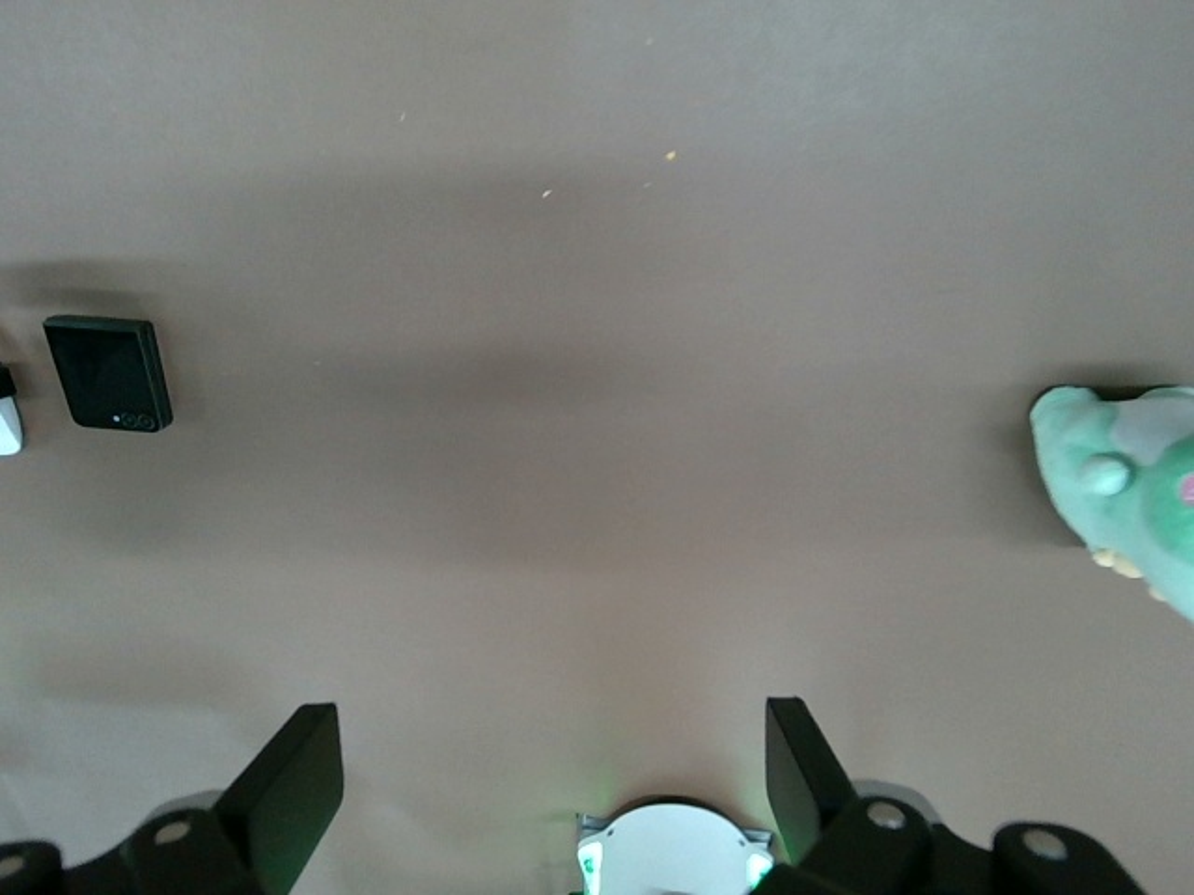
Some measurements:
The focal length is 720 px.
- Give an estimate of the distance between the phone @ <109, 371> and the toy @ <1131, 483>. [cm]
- It's about 66.7 centimeters.
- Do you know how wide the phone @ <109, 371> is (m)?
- The phone @ <109, 371>: about 0.076 meters.
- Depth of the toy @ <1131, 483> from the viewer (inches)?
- It's about 15.7 inches away.
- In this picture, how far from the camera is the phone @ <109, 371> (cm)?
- Approximately 51.8 centimeters.
